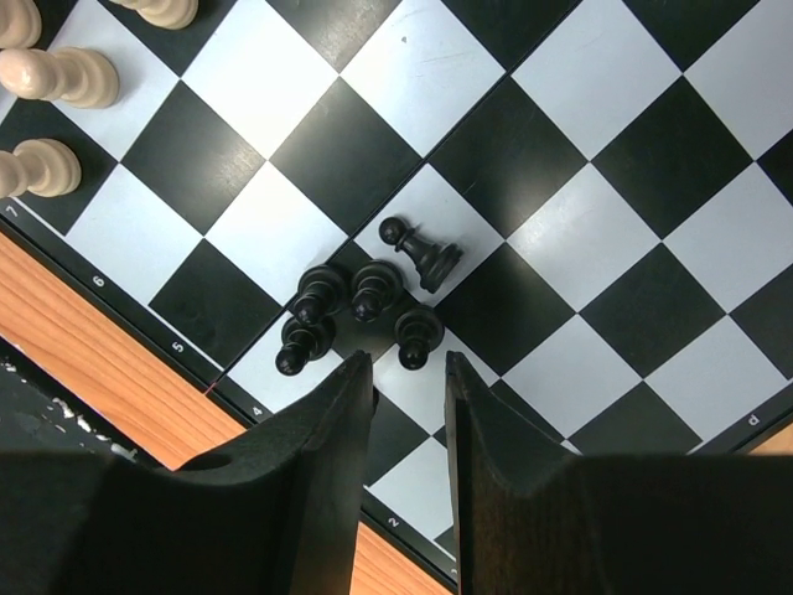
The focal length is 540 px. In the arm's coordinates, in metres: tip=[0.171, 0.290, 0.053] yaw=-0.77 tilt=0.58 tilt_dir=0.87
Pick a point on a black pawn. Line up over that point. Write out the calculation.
Black pawn: pixel (435, 259)
Going straight down, the gripper lands at: (407, 364)
Offset right in the picture ≈ 0.008 m
Offset up in the picture ≈ 0.028 m
Picture right, in the arm's axes = (cos(yaw), sin(yaw)) = (cos(-0.77), sin(-0.77)) = (0.718, -0.696)
Picture up, in the arm's axes = (-sin(yaw), cos(yaw)) = (0.696, 0.718)
Move = offset right · picture right + offset up · picture up = 0.008 · (0.718, -0.696) + 0.028 · (0.696, 0.718) = (0.025, 0.015) m
Target = tip + move = (0.171, 0.290) + (0.025, 0.015) = (0.196, 0.305) m
Distance to move = √(0.025² + 0.015²) = 0.029 m
Lined up before the move (within 0.02 m)? 0.029 ≥ 0.02, so no
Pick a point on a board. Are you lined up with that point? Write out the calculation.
Board: pixel (679, 170)
Going straight down, the gripper lands at: (407, 364)
Offset right in the picture ≈ 0.074 m
Offset up in the picture ≈ 0.053 m
Picture right, in the arm's axes = (cos(yaw), sin(yaw)) = (cos(-0.77), sin(-0.77)) = (0.718, -0.696)
Picture up, in the arm's axes = (-sin(yaw), cos(yaw)) = (0.696, 0.718)
Move = offset right · picture right + offset up · picture up = 0.074 · (0.718, -0.696) + 0.053 · (0.696, 0.718) = (0.090, -0.013) m
Target = tip + move = (0.171, 0.290) + (0.090, -0.013) = (0.261, 0.277) m
Distance to move = √(0.090² + (-0.013)²) = 0.091 m
Lined up (within 0.02 m)? 0.091 ≥ 0.02, so no
